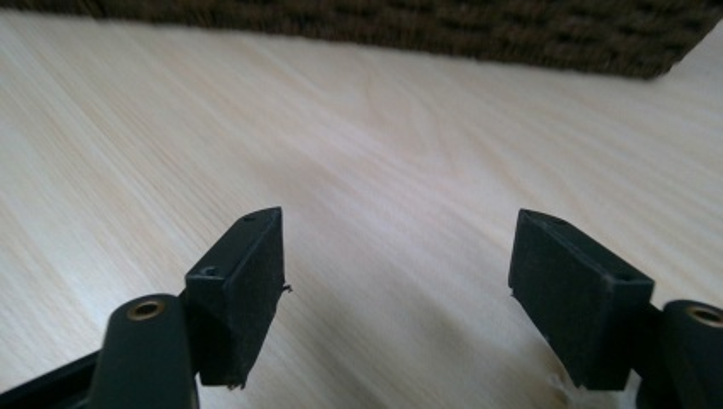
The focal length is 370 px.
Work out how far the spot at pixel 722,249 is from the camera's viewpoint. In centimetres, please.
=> 14.5
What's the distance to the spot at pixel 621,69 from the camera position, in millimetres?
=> 186
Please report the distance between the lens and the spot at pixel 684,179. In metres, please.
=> 0.162
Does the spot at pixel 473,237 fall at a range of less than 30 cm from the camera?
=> yes
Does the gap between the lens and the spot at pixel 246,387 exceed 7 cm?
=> yes
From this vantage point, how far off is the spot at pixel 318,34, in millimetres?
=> 186
